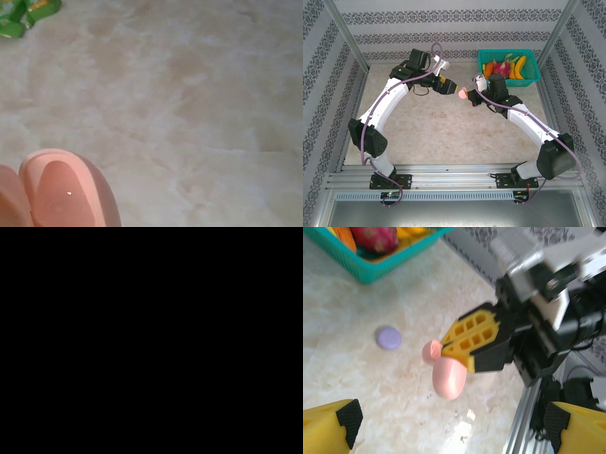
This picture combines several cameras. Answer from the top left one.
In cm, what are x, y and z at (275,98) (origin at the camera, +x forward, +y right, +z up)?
(36.9, 11.8, 1.4)

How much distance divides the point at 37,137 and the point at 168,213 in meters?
0.170

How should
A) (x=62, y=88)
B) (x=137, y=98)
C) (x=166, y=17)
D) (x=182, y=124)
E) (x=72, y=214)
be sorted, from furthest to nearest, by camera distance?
1. (x=166, y=17)
2. (x=62, y=88)
3. (x=137, y=98)
4. (x=182, y=124)
5. (x=72, y=214)

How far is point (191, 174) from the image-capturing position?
340 millimetres

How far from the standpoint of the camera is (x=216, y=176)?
334mm

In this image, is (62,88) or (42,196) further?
(62,88)

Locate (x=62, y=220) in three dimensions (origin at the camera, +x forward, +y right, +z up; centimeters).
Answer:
(9.1, -2.3, -2.7)

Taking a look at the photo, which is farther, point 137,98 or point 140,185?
point 137,98

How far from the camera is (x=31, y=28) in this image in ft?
1.666

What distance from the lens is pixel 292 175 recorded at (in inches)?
12.71

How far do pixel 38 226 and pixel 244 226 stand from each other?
0.806 feet

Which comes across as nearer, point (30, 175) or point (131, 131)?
point (30, 175)

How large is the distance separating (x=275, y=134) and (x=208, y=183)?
7.6 cm

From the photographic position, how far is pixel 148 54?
435 mm

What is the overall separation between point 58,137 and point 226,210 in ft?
0.621

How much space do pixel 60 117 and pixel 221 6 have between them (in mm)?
232

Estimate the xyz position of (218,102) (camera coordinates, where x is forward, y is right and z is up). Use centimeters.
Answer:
(37.9, 6.6, 1.1)

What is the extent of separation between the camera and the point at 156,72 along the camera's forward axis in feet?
1.368

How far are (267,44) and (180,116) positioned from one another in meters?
0.124

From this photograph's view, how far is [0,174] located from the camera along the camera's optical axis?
0.082 metres

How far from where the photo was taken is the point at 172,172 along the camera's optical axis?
0.343 m

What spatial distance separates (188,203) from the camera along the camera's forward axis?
324 mm

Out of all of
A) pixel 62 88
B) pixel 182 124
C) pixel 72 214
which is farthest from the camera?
pixel 62 88
